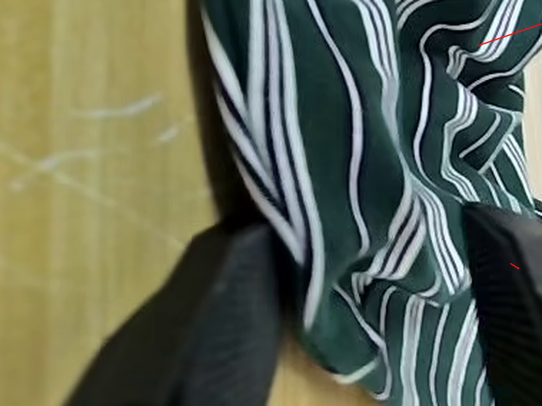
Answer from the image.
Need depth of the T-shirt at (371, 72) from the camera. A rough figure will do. 4 in
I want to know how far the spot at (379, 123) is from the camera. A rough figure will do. 4 in
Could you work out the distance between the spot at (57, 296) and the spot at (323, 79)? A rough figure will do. 3 in
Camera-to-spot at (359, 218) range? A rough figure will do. 4 in
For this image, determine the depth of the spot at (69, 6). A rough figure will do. 4 in
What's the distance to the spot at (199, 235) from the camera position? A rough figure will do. 3 in
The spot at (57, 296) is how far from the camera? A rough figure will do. 4 in
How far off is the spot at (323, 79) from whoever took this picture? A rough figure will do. 4 in
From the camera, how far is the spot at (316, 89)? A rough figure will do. 4 in
